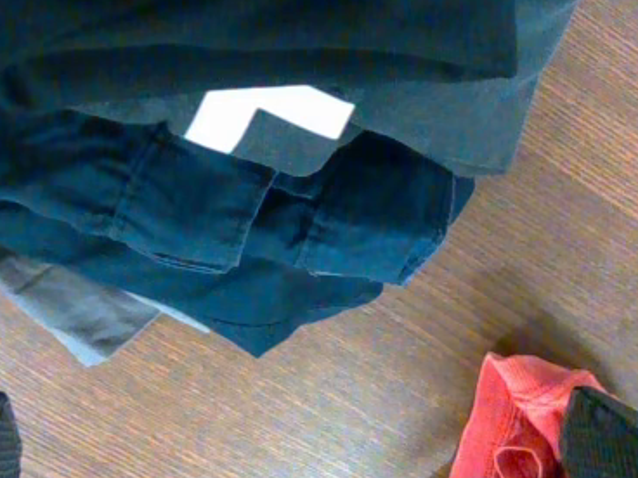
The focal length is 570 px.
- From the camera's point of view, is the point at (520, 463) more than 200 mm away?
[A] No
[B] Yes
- B
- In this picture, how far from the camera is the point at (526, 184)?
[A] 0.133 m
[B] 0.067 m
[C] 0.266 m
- C
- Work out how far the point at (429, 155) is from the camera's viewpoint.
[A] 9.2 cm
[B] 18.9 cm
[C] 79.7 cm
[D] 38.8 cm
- B
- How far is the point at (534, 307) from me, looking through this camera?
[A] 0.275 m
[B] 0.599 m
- A
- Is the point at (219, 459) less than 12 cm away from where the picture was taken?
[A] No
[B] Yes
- A
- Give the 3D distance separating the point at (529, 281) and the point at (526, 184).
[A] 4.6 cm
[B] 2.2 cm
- A
